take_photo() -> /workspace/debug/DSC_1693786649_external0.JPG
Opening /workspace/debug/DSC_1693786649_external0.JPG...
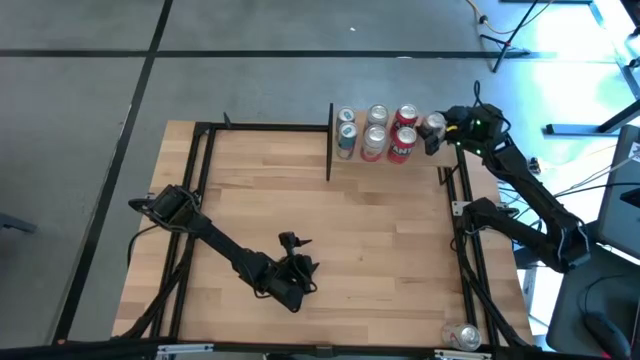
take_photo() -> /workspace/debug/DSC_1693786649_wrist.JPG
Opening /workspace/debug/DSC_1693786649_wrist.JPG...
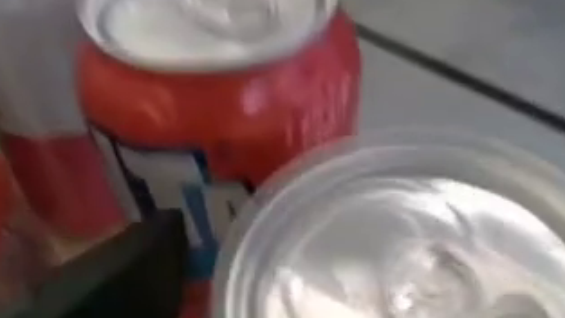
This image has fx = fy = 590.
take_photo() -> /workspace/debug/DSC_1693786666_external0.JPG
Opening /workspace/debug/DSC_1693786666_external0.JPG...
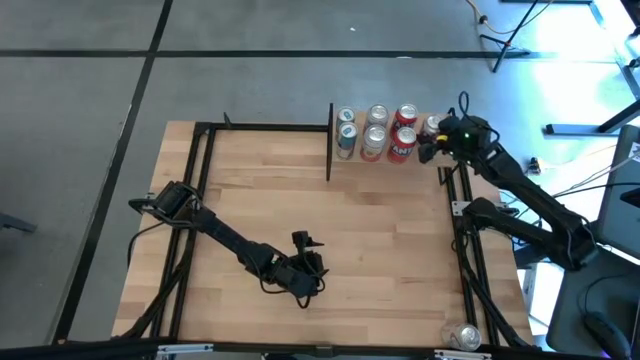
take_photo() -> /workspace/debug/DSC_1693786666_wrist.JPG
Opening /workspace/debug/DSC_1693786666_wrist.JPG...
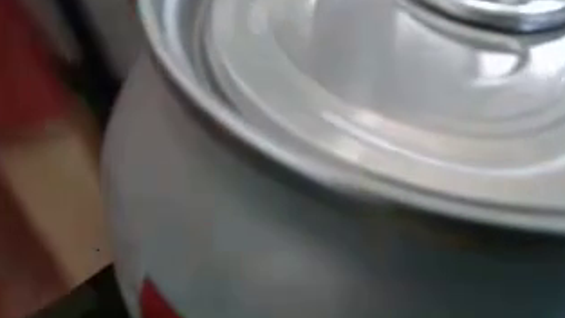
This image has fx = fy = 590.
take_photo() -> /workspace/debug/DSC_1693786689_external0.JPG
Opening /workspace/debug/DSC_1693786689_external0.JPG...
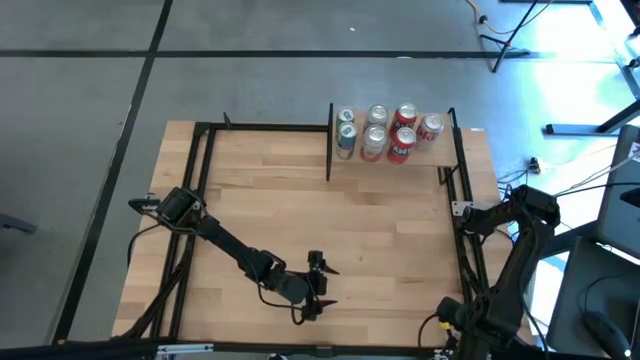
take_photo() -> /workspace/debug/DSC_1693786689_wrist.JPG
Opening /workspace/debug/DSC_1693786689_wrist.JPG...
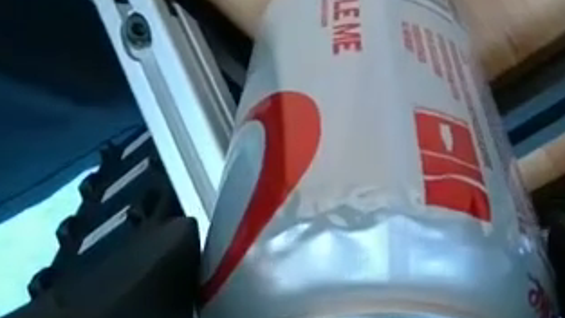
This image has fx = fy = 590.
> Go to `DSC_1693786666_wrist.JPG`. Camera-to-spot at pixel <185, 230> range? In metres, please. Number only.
0.068
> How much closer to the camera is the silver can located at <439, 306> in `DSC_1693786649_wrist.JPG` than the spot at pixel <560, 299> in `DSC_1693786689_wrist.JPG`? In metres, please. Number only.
0.023
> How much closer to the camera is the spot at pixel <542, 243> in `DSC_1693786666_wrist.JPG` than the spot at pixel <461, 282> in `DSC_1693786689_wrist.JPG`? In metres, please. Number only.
0.024
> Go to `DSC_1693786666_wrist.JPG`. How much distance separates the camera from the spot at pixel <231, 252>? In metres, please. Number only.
0.064
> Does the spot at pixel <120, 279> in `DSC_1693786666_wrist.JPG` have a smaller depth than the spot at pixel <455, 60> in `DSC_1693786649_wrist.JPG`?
yes
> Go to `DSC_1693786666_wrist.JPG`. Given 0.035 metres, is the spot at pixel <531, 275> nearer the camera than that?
no
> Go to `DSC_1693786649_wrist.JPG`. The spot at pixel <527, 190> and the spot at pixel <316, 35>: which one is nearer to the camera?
spot at pixel <527, 190>
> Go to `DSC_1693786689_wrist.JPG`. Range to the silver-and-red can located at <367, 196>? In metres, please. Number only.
0.085
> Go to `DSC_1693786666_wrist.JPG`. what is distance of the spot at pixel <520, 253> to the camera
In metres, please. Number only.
0.056
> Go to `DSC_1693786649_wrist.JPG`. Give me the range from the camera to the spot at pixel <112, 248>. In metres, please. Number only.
0.091
